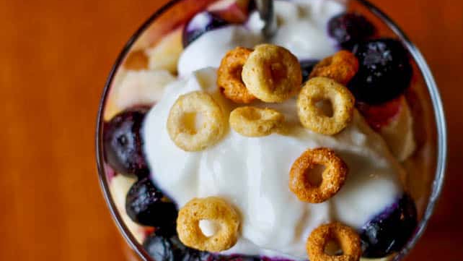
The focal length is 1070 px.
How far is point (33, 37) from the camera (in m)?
0.295
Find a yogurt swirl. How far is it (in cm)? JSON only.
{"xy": [270, 153], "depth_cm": 22.3}
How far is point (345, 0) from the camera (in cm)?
25.7
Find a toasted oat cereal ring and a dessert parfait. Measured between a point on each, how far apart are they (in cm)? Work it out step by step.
Toasted oat cereal ring: pixel (208, 213), depth ≈ 21.7 cm
Dessert parfait: pixel (267, 147), depth ≈ 22.3 cm
Gap across the image ≈ 1.8 cm
Depth gap = 22.3 − 21.7 = 0.6 cm
Total distance = √(gap across the image² + depth gap²) = √(1.8² + 0.6²) = 1.9 cm
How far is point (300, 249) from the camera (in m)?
0.226
